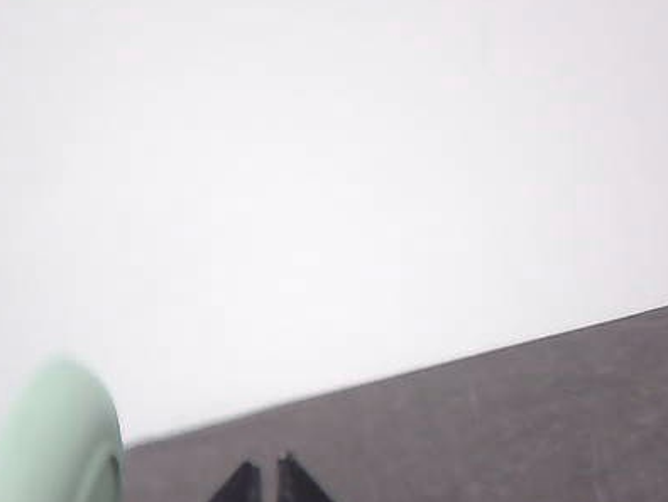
the depth at pixel (518,342), in millimetres?

752 millimeters.

Check whether pixel (572,475) lies at a greater depth than pixel (242,222). Answer yes or no.

No.

Depth check: which is nearer the camera, pixel (650,499) or pixel (660,377)?

Pixel (650,499).

